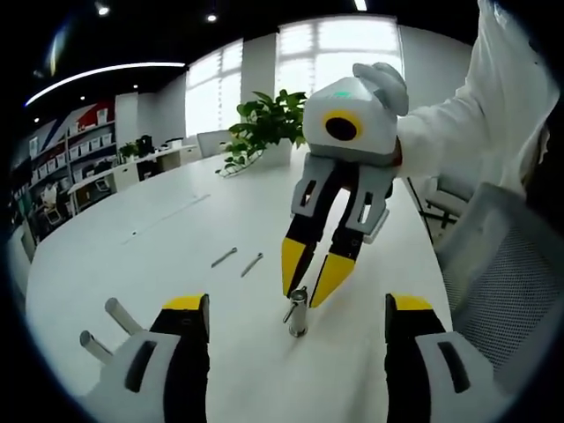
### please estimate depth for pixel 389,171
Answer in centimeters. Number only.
14.0

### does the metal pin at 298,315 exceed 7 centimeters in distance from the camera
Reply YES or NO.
YES.

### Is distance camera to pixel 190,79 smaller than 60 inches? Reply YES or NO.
NO.

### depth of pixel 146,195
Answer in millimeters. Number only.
531

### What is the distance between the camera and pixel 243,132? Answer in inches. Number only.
29.1

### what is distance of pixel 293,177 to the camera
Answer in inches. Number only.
25.9

